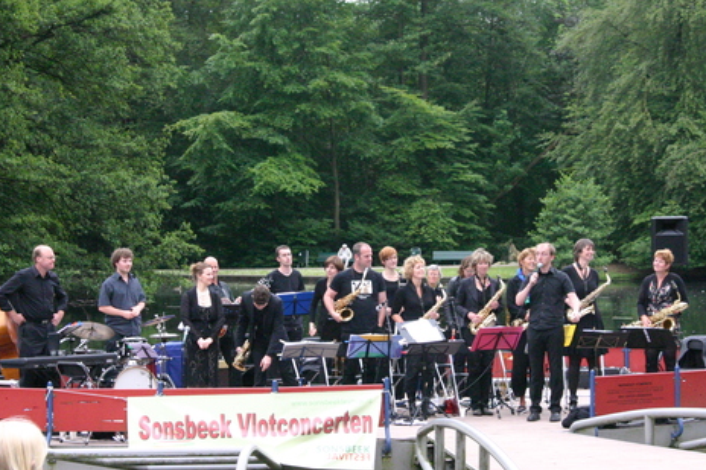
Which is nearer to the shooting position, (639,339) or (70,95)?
(639,339)

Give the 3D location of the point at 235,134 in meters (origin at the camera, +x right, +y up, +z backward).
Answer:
(-5.55, 4.73, -53.86)

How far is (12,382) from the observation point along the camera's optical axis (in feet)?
41.8

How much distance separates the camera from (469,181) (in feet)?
191

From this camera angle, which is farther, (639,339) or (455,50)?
(455,50)

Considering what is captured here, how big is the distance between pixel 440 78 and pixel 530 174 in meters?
7.22

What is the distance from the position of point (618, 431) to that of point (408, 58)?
4679cm

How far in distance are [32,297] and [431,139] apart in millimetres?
44675

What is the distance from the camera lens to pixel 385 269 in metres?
13.3

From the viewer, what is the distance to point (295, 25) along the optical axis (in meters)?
54.4

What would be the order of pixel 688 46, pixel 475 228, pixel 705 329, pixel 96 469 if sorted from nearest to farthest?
pixel 96 469 → pixel 705 329 → pixel 688 46 → pixel 475 228

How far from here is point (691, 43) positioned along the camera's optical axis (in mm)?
48282

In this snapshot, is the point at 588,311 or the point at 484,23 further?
the point at 484,23

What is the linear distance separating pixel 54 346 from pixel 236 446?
3412mm

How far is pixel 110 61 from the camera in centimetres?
3382

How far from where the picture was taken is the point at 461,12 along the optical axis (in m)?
59.0

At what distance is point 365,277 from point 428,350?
1.41 metres

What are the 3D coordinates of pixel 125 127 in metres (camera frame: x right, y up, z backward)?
(-9.42, 4.47, -47.42)

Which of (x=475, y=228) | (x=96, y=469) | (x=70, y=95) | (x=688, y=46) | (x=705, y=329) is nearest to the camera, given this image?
(x=96, y=469)

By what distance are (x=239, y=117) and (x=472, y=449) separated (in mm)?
42858

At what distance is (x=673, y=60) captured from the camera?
49.8 m

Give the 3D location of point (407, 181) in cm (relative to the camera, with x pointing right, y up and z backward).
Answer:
(273, 269, -5751)

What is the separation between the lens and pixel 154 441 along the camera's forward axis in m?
11.2
